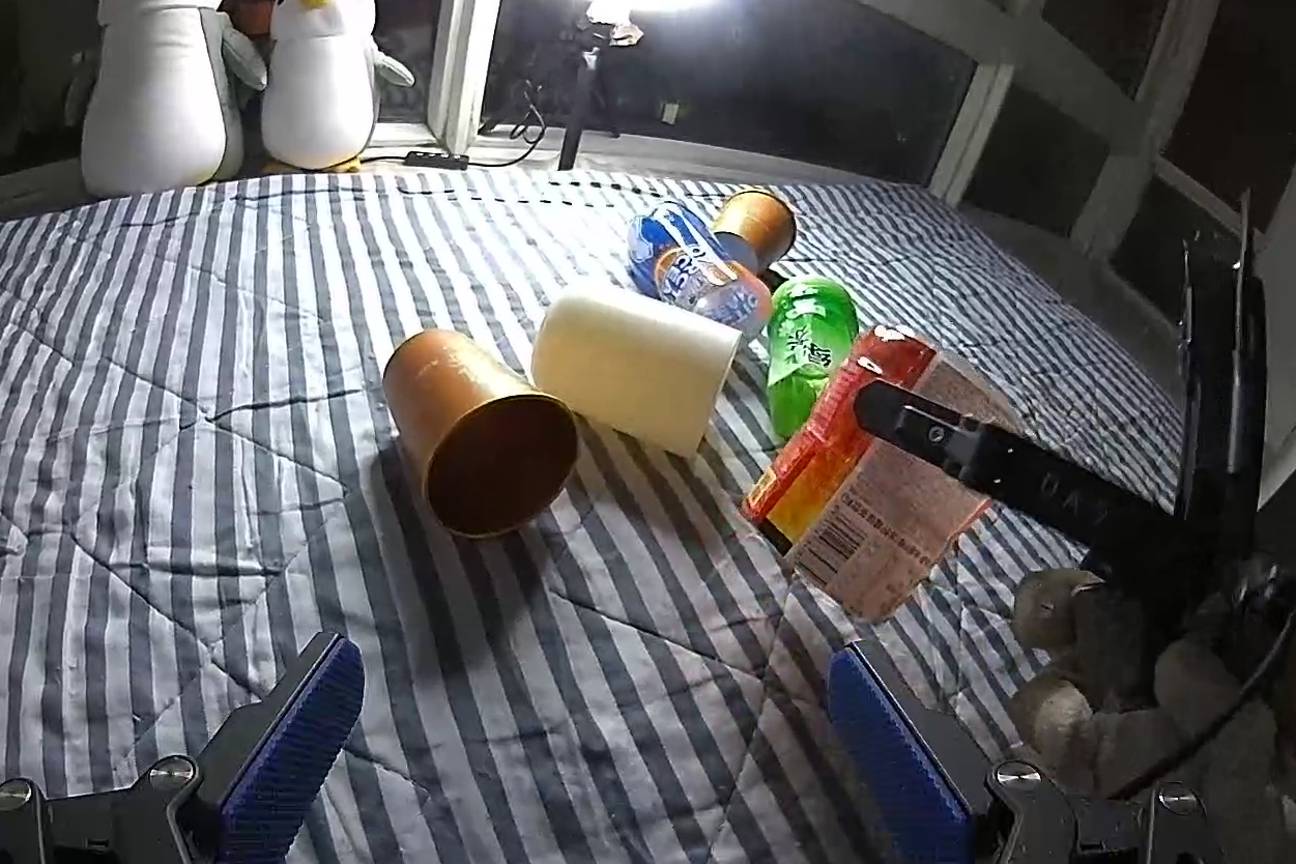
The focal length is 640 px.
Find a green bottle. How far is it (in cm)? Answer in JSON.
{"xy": [809, 330], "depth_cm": 37.5}
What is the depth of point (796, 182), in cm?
86.0
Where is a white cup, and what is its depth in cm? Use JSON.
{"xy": [636, 364], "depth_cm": 31.2}
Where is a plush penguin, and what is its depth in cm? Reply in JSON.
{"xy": [320, 111], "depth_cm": 51.2}
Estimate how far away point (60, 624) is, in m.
0.19
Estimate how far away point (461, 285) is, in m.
0.43
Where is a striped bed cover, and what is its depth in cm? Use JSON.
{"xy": [113, 470], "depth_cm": 25.3}
